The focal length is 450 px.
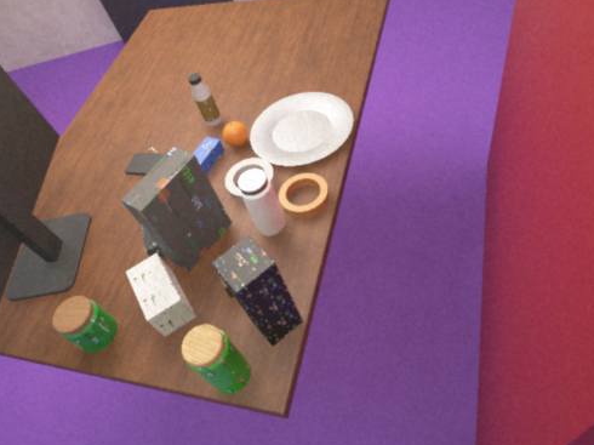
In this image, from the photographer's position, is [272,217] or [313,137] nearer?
[272,217]

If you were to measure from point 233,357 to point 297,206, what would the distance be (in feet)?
1.180

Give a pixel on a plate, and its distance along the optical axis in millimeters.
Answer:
(301, 129), 1111 millimeters

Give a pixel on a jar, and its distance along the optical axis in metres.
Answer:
(216, 359), 0.654 metres

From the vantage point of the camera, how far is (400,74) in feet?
7.785

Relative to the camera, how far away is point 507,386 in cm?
83.9

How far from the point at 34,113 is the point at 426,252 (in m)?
1.332

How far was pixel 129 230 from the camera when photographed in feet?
3.407

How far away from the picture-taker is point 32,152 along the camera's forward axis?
41.22 inches

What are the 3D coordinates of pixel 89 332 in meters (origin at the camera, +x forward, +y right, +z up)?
(0.809, -0.378, -0.200)

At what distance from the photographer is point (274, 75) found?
127.3 centimetres

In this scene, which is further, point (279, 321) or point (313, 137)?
point (313, 137)

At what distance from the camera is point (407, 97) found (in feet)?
7.406

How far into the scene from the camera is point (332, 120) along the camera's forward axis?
1.102 metres

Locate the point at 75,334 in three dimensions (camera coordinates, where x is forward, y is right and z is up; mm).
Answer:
(800, -398, -200)

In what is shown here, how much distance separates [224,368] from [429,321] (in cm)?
105.0

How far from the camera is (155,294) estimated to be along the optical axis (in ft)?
2.702

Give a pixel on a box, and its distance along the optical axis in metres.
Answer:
[160, 295], 0.820 metres

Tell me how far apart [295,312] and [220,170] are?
0.464 meters

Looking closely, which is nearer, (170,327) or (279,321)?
(279,321)
